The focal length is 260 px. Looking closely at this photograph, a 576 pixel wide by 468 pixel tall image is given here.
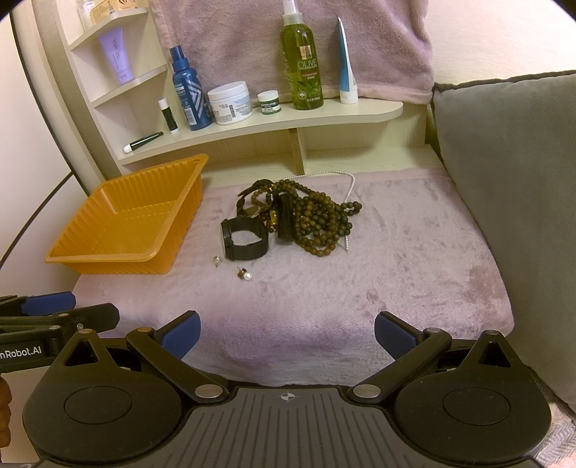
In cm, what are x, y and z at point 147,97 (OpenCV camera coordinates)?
(-27.9, -30.2, 42.5)

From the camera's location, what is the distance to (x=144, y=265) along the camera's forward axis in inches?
12.35

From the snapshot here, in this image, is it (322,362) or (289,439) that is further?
(322,362)

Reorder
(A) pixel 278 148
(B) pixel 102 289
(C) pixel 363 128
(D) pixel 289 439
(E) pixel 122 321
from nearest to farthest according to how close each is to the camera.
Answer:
1. (D) pixel 289 439
2. (E) pixel 122 321
3. (B) pixel 102 289
4. (C) pixel 363 128
5. (A) pixel 278 148

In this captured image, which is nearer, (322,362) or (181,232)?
(322,362)

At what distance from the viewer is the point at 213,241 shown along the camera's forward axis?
1.187ft

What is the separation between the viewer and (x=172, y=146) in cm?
41.2

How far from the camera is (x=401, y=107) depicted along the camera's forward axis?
1.140ft

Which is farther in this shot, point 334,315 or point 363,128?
point 363,128

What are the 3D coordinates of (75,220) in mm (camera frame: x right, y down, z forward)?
(-393, -53, 386)

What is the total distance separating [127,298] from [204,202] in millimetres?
200

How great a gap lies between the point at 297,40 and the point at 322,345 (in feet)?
1.267

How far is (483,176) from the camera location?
26.0 cm

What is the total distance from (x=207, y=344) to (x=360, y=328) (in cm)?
15.4

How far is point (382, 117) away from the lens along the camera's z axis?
0.337m

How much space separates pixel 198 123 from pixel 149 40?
20.8 centimetres

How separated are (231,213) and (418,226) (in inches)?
10.34

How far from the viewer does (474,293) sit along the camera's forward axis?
23.5cm

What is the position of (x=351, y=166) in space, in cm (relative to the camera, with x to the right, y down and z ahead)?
(10.9, -13.7, 43.1)

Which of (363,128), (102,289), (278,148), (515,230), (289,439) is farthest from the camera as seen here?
(278,148)

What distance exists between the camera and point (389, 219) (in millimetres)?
329

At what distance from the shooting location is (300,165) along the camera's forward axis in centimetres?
42.3

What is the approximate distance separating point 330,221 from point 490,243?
0.680 ft
